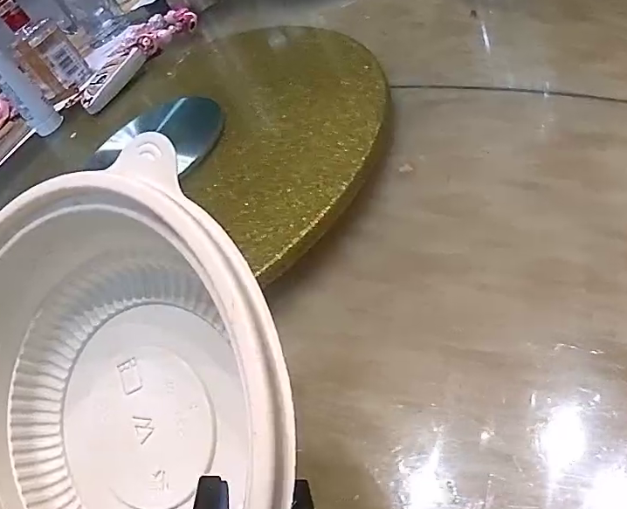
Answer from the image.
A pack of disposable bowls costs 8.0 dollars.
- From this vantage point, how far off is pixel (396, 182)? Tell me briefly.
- 28.5 centimeters from the camera.
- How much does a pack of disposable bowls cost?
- A pack of disposable bowls costs 8.0 dollars.
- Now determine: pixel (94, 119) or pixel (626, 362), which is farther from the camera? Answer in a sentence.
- My answer is pixel (94, 119).
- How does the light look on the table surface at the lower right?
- Bright, with strong glare
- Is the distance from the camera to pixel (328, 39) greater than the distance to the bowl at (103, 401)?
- Yes.
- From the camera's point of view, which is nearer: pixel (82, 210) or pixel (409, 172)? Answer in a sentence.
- Pixel (82, 210) is nearer.
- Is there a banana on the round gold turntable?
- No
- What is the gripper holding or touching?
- The rim of an off-white bowl
